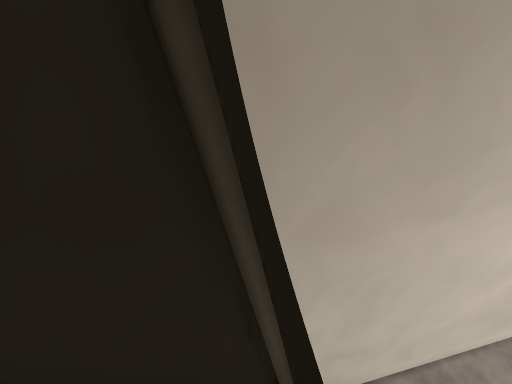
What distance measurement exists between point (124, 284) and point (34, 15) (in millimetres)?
184

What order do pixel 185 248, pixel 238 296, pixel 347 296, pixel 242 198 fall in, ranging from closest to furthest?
pixel 185 248, pixel 238 296, pixel 242 198, pixel 347 296

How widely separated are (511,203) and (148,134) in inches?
55.00

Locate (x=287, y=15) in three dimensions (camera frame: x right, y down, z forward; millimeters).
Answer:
(67, -374, 535)

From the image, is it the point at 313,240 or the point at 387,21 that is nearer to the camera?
the point at 387,21

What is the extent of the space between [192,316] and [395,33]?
724mm

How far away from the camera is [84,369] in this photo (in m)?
0.12

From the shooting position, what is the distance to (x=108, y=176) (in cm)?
19.7

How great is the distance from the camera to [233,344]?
1.710 feet

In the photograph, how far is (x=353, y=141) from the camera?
73.5 centimetres

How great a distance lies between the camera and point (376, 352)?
1.65m

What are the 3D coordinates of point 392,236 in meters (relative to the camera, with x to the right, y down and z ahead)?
(0.548, 0.179, 1.013)

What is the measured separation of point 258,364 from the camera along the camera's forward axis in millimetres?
869

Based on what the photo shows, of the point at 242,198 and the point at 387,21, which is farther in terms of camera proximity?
the point at 242,198

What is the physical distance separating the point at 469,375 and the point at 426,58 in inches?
93.27

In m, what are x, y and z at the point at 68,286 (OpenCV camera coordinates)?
(-0.096, 0.048, 0.129)

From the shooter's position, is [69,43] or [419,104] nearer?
[69,43]

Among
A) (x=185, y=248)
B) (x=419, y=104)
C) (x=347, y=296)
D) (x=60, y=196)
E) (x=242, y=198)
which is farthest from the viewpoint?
(x=347, y=296)

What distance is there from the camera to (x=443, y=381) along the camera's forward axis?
6.083ft

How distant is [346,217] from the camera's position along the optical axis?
903 millimetres

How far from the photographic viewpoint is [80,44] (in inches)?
8.20

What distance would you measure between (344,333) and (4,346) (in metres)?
1.61

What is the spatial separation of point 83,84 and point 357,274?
1.18 metres
